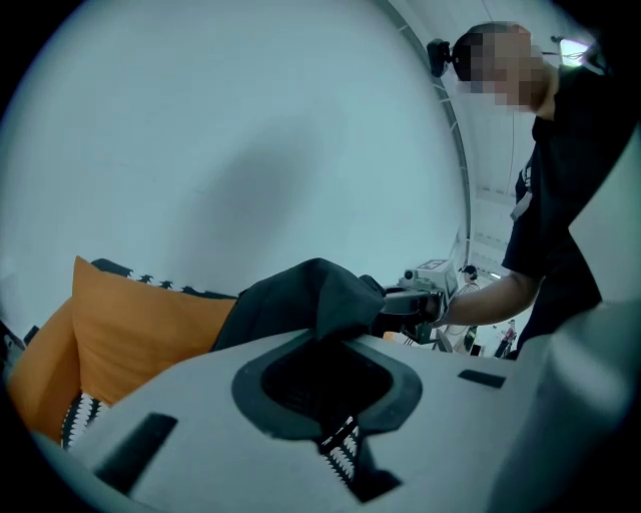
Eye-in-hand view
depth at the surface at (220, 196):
37.7 cm
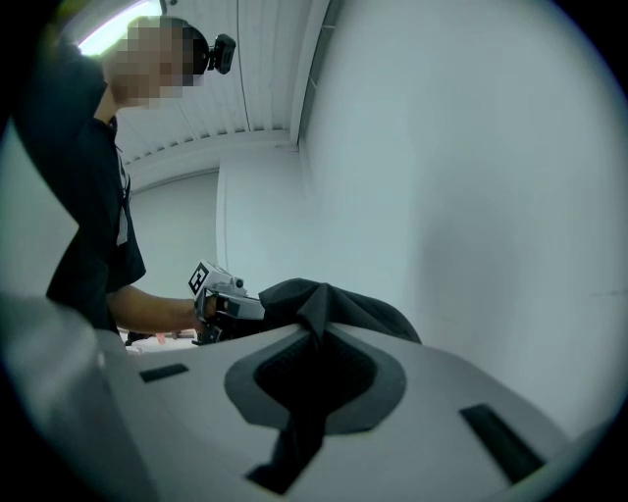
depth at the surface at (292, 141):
161.1 cm
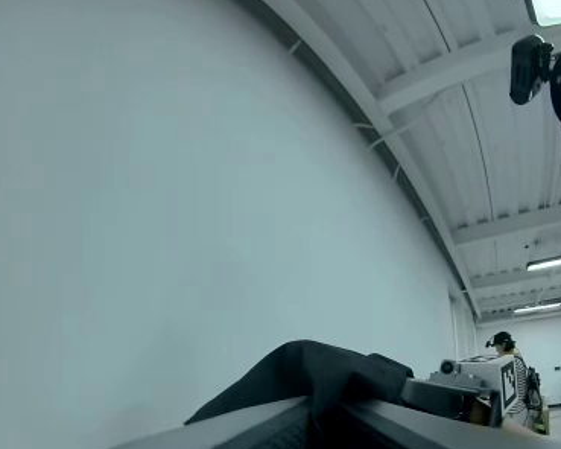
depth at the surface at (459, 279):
289.0 cm
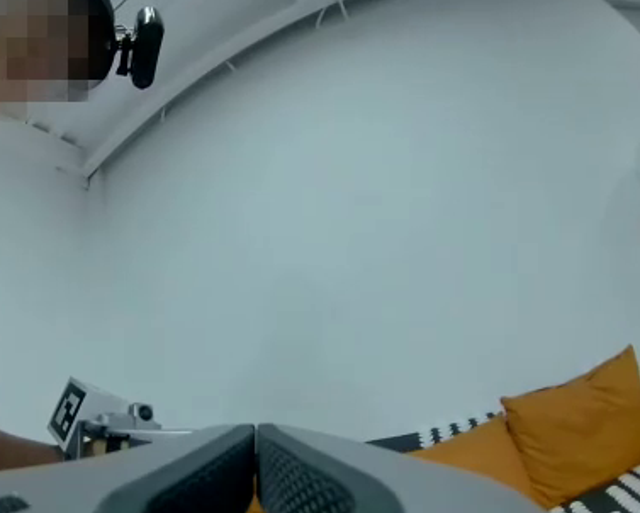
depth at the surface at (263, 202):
113.0 cm
